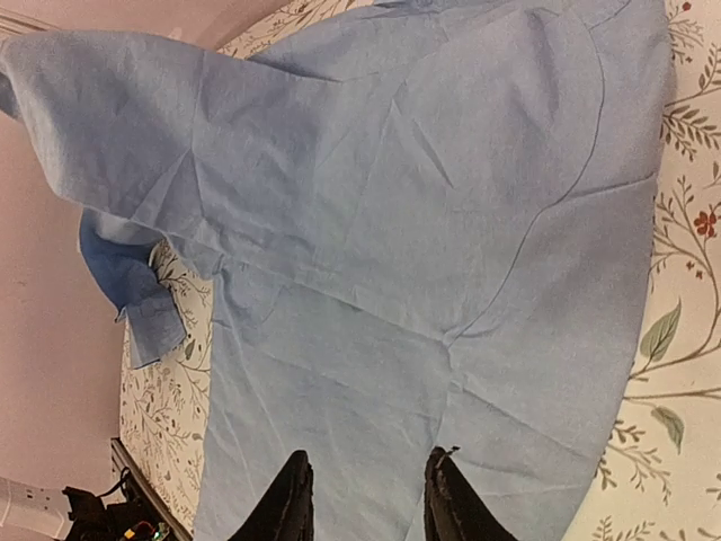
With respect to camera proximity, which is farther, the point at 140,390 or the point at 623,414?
the point at 140,390

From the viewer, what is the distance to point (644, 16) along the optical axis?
0.512ft

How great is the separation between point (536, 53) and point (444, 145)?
0.295 ft

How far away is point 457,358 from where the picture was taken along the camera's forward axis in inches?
8.12

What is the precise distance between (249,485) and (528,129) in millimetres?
369

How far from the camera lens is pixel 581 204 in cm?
17.9

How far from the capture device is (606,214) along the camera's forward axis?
0.170m

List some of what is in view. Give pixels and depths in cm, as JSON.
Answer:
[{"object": "light blue shirt", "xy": [429, 225], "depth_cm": 23.5}]

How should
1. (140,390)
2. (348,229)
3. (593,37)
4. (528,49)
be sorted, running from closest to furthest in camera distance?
(593,37), (528,49), (348,229), (140,390)

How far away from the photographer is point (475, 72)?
23.0 centimetres

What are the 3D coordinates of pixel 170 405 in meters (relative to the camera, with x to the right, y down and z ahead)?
(-0.250, 0.177, 0.436)

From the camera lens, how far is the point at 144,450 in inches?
19.21

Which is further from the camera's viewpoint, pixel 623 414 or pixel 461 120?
pixel 461 120

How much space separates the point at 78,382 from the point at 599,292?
789 millimetres

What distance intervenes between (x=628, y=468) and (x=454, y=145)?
0.696 feet

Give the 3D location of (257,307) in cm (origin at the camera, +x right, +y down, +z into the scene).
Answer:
(-9.4, 3.4, 33.5)

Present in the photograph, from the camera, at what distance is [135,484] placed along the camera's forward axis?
0.496 metres

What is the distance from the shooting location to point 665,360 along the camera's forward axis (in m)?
0.141
